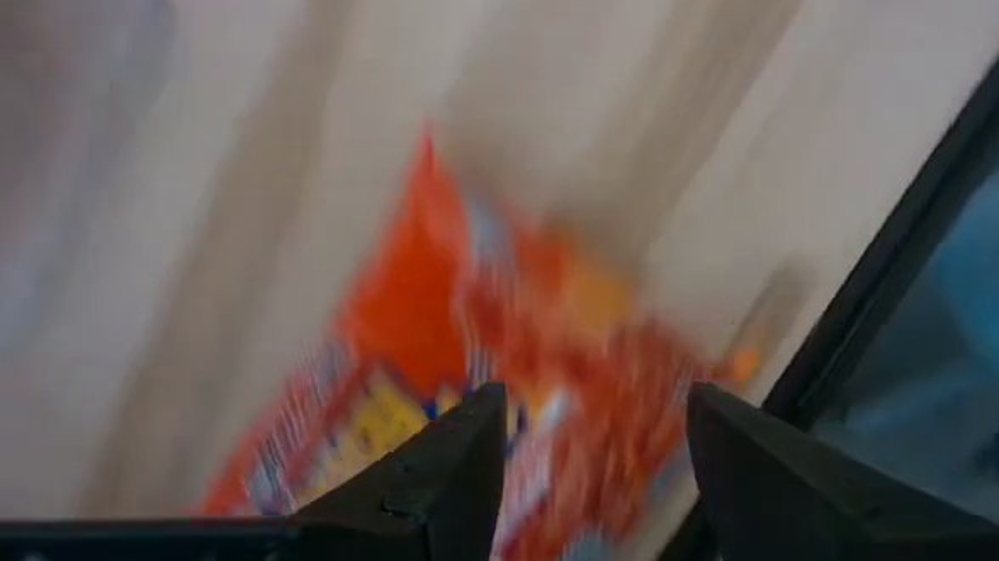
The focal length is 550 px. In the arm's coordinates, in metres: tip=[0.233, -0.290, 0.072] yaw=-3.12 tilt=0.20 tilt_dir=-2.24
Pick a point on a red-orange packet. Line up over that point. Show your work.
Red-orange packet: pixel (595, 398)
Where the gripper would land: (563, 344)
Error right in the picture: about 0.009 m
Error up in the picture: about -0.016 m
Picture right, in the arm's axes = (cos(yaw), sin(yaw)) = (cos(-3.12), sin(-3.12)) = (-1.000, -0.022)
Picture up, in the arm's axes = (-sin(yaw), cos(yaw)) = (0.022, -1.000)
Move = error right * picture right + error up * picture up = 0.009 * (-1.000, -0.022) + (-0.016) * (0.022, -1.000) = (-0.009, 0.016) m
Target = tip + move = (0.233, -0.290) + (-0.009, 0.016) = (0.224, -0.274) m
Distance to move = sqrt((-0.009)^2 + 0.016^2) = 0.018 m
Lined up already (within 0.02 m)? 0.018 < 0.02, so yes
